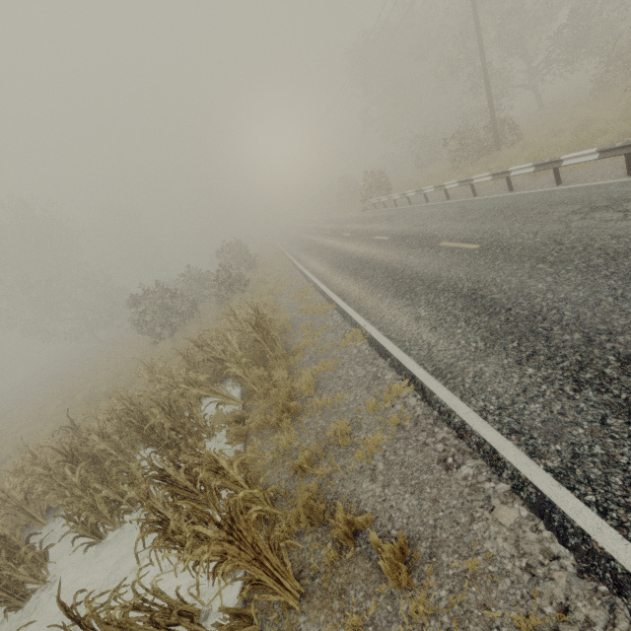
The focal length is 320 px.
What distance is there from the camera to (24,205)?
32594 millimetres

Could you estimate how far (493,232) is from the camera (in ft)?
28.3

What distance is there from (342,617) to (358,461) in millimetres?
1749

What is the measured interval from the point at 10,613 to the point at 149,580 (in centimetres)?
341

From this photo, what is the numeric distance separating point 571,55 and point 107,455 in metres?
31.1

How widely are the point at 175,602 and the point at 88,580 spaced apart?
3.61m

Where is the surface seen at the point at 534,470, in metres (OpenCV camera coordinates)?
(2.20, 1.56, 3.17)

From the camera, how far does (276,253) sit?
32500 millimetres

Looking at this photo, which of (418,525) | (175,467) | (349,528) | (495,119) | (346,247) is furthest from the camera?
(495,119)

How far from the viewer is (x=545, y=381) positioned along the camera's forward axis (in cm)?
392

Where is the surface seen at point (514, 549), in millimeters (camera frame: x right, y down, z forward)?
(1792, 2112, 2846)

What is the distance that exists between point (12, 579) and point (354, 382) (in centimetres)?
720

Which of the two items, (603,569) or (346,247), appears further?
(346,247)

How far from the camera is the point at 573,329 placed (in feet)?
14.3

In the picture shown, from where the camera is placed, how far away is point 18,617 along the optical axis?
19.7 ft

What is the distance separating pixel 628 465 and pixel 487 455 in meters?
1.18

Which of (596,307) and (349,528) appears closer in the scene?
(349,528)

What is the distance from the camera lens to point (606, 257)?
17.3 feet

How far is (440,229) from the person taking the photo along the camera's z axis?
37.0 feet

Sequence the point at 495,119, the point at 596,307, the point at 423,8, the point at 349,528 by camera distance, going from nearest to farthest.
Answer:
the point at 349,528 → the point at 596,307 → the point at 495,119 → the point at 423,8

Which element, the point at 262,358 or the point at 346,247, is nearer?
the point at 262,358

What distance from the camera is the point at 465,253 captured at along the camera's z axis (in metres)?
8.28
